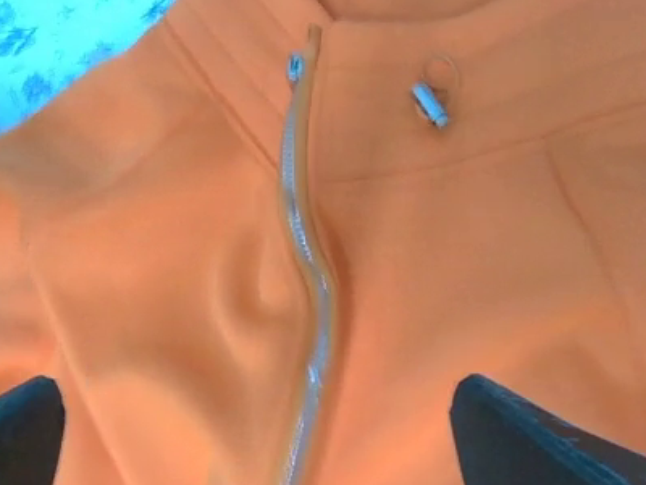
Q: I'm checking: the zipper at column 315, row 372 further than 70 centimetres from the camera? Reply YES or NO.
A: NO.
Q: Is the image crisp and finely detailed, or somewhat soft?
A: The image is somewhat soft, with little fine detail.
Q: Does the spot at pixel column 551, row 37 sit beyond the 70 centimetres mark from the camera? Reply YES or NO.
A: NO.
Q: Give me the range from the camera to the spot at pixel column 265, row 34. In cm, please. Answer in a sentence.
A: The camera is 34.9 centimetres from the spot at pixel column 265, row 34.
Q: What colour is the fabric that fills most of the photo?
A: The fabric is orange.
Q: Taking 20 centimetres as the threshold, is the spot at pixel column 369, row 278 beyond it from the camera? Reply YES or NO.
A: YES.
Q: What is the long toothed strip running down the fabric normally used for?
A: Fastening clothing
